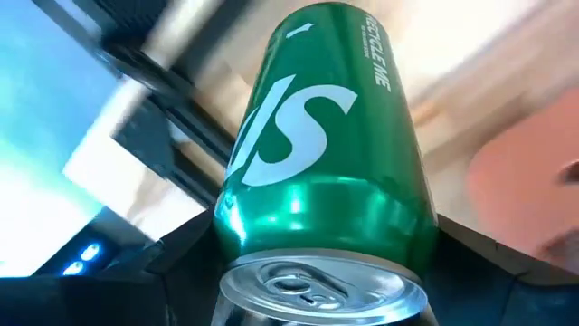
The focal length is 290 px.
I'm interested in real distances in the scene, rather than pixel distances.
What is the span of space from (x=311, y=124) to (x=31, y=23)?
0.990ft

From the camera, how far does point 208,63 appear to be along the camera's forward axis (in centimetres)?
23.9

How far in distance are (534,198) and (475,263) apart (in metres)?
0.253

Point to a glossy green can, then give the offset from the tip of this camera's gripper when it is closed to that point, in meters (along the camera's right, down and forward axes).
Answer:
(327, 144), offset (-0.001, -0.025, -0.035)

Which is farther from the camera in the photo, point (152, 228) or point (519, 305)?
point (152, 228)

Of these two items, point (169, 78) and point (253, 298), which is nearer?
point (253, 298)

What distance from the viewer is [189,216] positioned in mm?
332

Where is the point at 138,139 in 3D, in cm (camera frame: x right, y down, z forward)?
(-13.5, -2.4, 25.8)

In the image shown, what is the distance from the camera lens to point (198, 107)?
0.837 ft

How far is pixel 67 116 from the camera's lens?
0.290 metres

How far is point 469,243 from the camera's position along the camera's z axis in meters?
0.074

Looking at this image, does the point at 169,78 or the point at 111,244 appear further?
the point at 111,244

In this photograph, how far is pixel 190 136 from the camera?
253mm

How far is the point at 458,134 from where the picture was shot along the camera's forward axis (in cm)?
24.1

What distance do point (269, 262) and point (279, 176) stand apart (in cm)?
2.1

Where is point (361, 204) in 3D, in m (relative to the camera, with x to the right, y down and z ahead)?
(0.016, 0.009, 0.068)

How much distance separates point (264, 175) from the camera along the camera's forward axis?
0.245 feet
